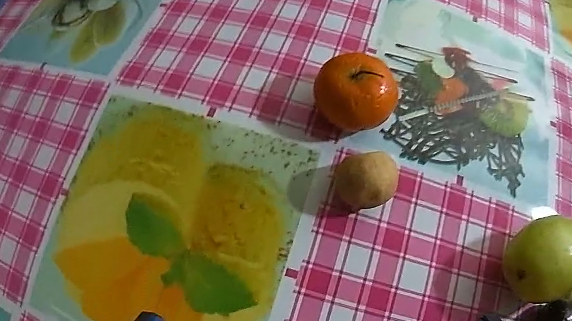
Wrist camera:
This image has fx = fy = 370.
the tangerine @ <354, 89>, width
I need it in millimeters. I'd put it at 37mm.
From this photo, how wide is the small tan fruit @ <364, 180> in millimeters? That'd be about 26mm.
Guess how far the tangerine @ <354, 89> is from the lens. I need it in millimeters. That's 144mm.
